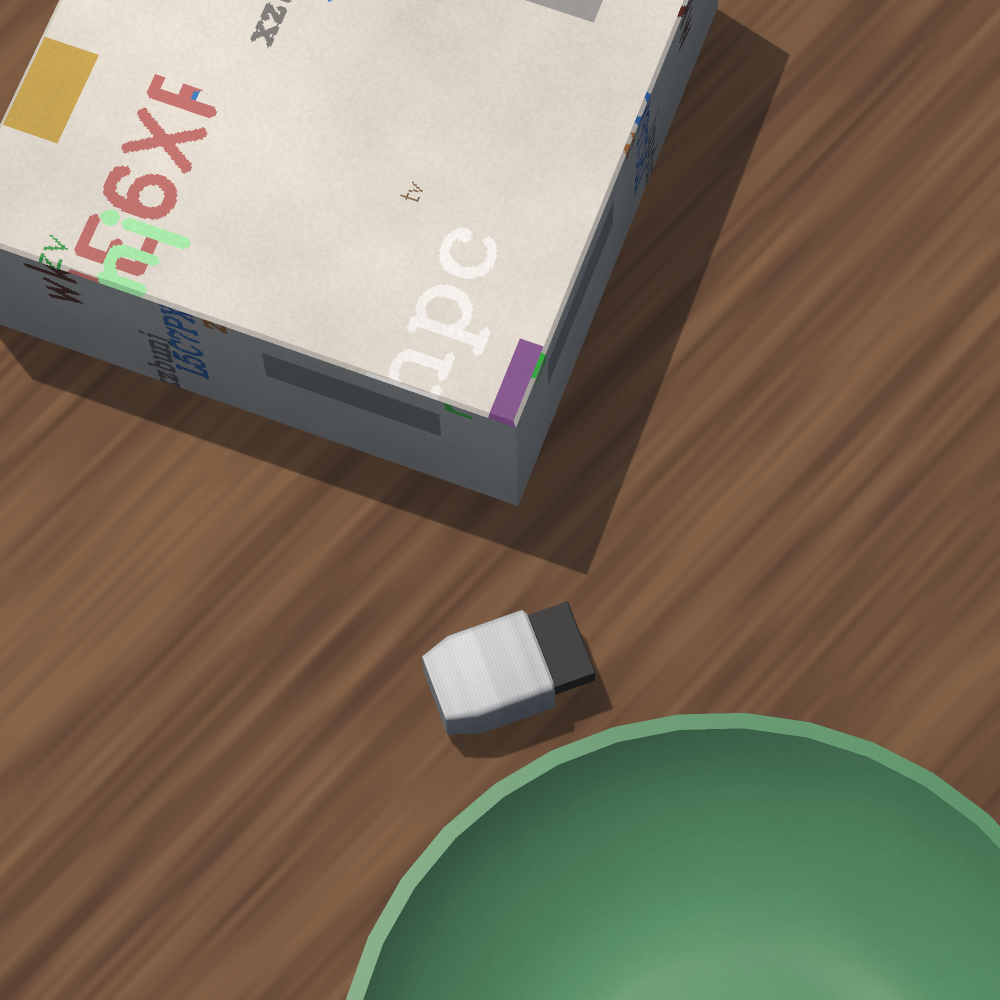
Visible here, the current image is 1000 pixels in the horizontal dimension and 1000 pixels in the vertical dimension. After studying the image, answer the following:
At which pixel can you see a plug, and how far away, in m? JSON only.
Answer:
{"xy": [506, 669], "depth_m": 0.640}

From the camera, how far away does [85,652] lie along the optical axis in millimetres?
657

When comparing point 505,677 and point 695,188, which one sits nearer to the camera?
point 505,677

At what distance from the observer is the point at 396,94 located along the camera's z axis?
649mm

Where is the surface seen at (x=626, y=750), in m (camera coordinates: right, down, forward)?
(0.024, 0.047, 0.621)

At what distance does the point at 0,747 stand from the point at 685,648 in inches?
5.34

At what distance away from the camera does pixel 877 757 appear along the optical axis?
0.62 m

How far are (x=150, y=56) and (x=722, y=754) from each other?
17.6cm

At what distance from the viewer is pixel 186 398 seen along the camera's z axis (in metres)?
0.68

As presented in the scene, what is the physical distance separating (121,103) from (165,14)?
21 millimetres

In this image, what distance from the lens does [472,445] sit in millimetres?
643

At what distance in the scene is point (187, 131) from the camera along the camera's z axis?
2.122 feet

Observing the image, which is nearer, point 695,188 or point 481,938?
point 481,938

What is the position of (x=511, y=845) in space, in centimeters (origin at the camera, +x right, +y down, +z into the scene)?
(0.2, 6.5, 62.2)

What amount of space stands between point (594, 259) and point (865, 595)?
8.6 centimetres

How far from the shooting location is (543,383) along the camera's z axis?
2.104 feet

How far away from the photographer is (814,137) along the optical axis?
694mm
